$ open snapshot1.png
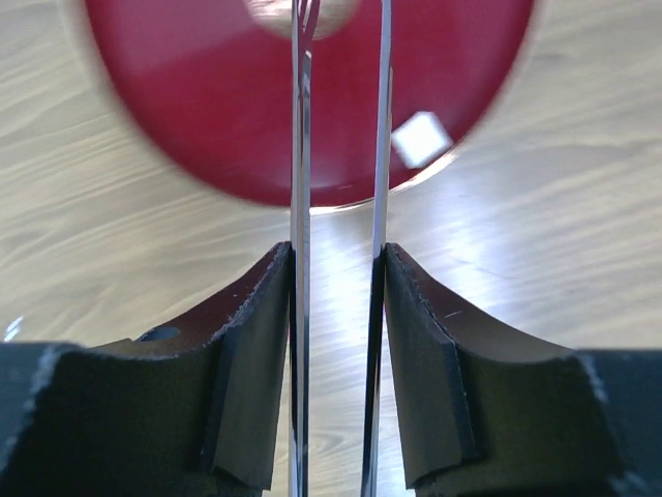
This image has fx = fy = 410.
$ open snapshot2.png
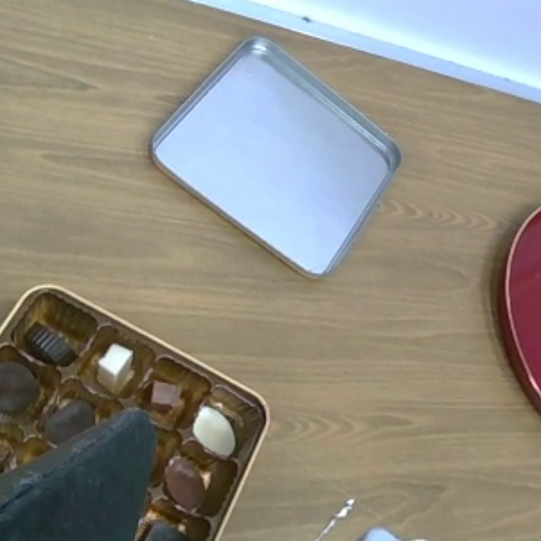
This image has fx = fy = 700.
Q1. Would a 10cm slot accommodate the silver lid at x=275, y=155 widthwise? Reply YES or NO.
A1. NO.

